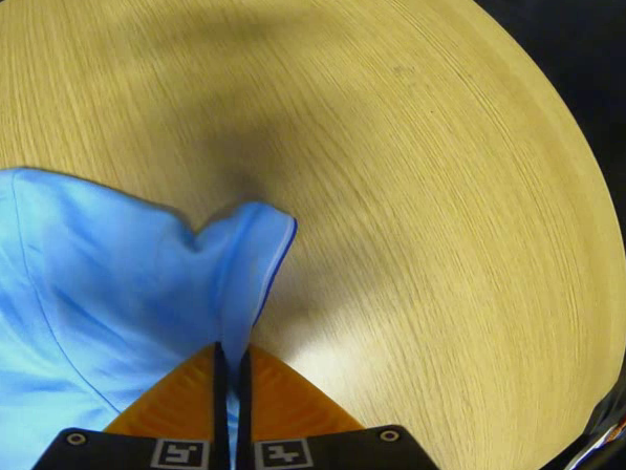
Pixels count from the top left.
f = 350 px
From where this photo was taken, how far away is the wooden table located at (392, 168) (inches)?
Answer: 6.8 in
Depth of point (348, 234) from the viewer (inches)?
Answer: 6.4 in
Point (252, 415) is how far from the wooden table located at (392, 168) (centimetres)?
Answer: 14.3 cm
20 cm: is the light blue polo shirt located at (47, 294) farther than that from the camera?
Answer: No
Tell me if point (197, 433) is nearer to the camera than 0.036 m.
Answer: No
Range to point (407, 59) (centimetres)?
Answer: 18.9 cm
